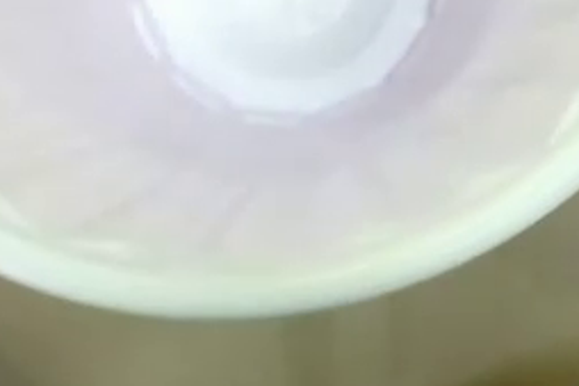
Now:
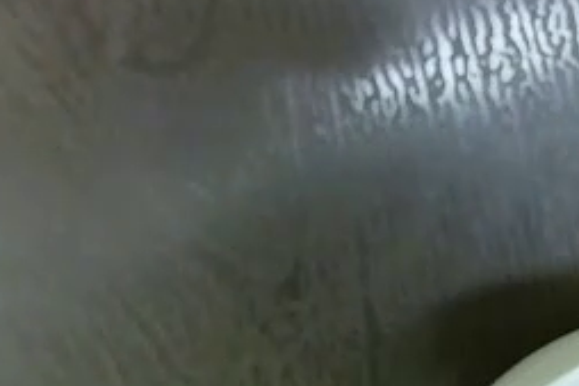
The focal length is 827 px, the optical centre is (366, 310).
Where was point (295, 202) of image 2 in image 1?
out of view
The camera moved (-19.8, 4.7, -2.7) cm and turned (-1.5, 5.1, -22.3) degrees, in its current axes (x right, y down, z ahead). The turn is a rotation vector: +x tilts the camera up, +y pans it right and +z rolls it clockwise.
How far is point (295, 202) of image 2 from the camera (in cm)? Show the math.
Same point in image 1: out of view, so can't triangulate
Estimated depth ≈ 17.5 cm
